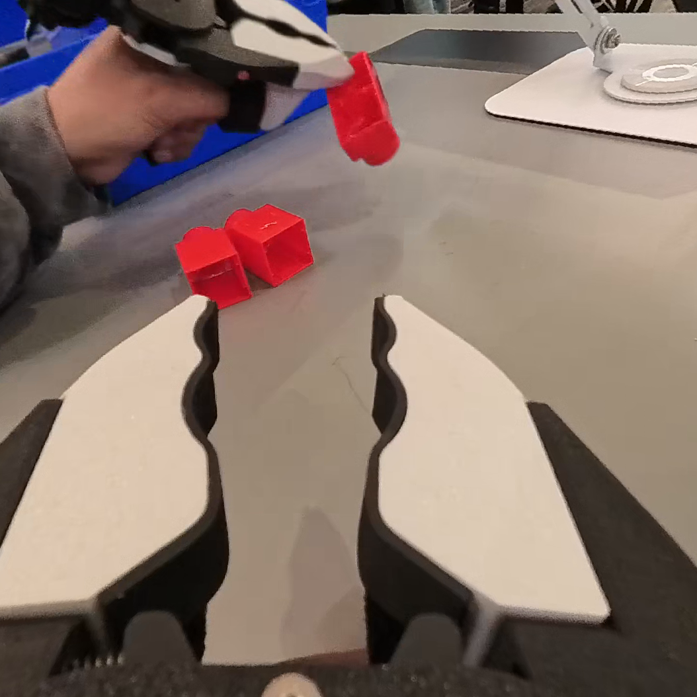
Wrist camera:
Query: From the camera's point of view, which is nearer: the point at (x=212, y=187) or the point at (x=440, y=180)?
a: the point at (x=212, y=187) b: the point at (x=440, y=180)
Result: b
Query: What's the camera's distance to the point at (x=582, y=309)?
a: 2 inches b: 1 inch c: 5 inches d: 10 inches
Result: d
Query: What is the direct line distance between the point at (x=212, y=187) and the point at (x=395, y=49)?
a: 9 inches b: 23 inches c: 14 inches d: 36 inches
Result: c
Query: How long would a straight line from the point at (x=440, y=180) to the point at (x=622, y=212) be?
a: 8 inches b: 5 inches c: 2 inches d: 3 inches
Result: b
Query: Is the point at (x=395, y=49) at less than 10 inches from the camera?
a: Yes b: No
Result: b
